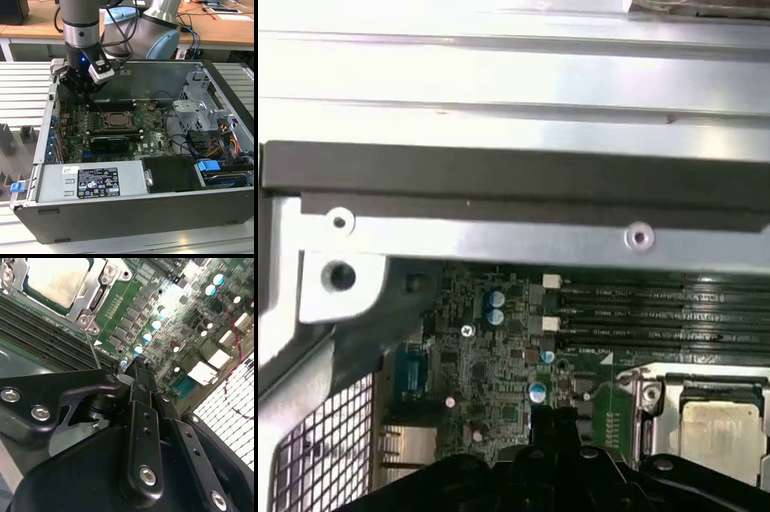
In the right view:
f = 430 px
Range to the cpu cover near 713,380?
The cpu cover near 713,380 sits 0.211 m from the camera.

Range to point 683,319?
Point 683,319 sits 0.213 m from the camera.

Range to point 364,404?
Point 364,404 sits 0.174 m from the camera.

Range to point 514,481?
Point 514,481 sits 0.097 m from the camera.

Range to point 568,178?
Point 568,178 sits 0.069 m from the camera.

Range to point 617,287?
Point 617,287 sits 0.215 m from the camera.

